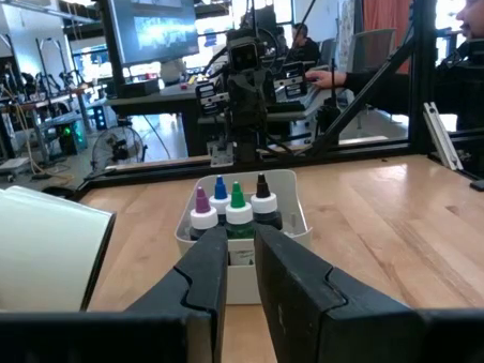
claw tip to the bottle at (265, 203) distance: 26.1 cm.
